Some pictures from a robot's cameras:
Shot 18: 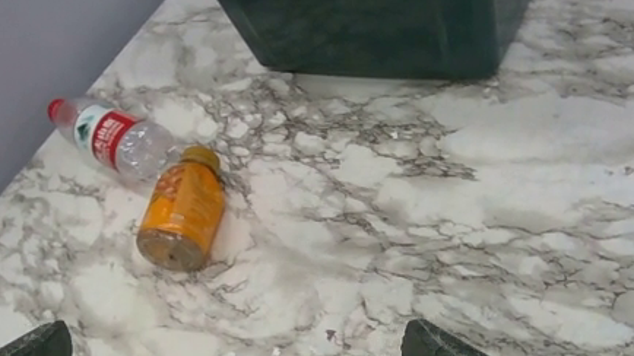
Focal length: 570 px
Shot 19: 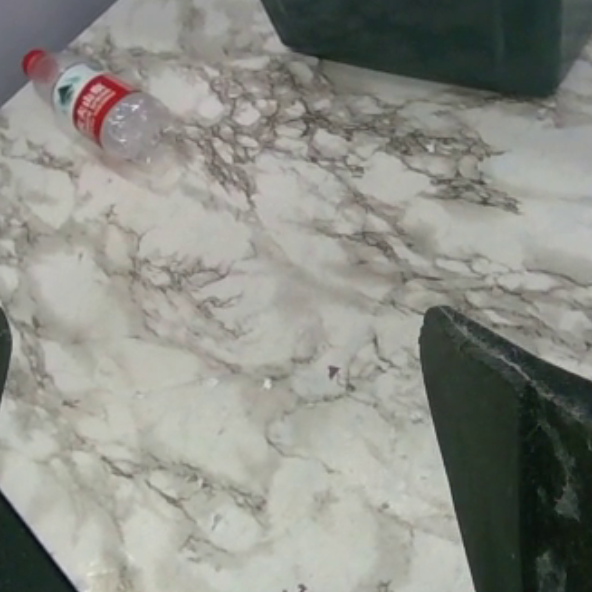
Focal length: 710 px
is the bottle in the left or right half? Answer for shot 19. Left
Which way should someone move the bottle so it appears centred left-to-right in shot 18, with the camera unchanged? Right
